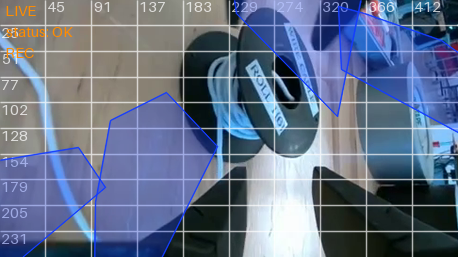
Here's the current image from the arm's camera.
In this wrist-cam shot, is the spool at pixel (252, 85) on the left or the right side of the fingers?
left
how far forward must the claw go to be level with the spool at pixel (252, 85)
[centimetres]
1.9
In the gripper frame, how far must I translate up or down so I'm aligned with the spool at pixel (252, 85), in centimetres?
up by 3.0
